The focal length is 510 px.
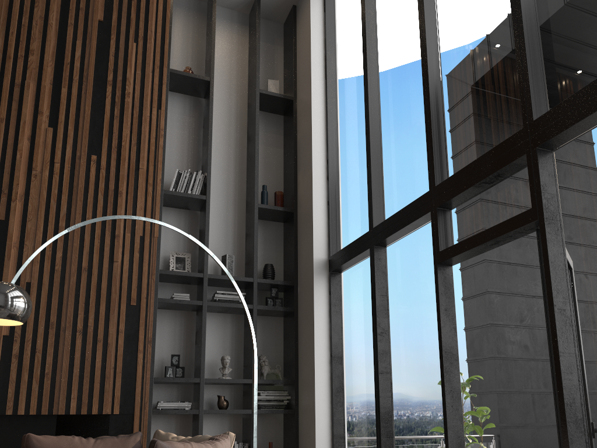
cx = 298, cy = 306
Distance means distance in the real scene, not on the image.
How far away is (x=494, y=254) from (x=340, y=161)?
270cm

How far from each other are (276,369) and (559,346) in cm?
323

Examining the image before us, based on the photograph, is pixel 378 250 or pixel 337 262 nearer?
pixel 378 250

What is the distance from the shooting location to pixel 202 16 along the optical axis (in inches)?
234

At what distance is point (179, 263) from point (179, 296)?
0.41 m

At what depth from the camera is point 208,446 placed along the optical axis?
8.80 ft

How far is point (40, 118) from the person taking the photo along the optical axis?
15.0 ft

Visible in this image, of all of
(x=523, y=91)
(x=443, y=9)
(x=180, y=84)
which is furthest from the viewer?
(x=180, y=84)

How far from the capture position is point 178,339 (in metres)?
5.14

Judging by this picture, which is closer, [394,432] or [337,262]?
[394,432]

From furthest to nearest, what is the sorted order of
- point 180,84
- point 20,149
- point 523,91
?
point 180,84, point 20,149, point 523,91

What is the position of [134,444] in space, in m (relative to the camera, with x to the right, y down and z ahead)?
(-1.11, 0.93, 3.47)

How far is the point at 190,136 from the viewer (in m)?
5.61

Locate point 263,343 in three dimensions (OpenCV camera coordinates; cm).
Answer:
(-37, 39, 546)

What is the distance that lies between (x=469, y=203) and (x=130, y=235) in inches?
117

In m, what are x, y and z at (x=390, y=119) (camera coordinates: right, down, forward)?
(0.78, -1.59, 4.33)

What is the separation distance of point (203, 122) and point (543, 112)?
393 cm

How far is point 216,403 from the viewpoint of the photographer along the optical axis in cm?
515

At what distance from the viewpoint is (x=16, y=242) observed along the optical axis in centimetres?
431

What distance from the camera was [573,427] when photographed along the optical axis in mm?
2399

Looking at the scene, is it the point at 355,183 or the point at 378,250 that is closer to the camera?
the point at 378,250

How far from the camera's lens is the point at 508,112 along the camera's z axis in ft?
9.96

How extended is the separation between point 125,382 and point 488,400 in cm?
437
